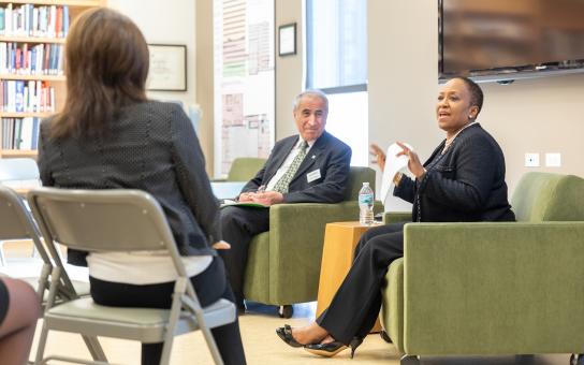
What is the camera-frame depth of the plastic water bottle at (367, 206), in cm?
499.2
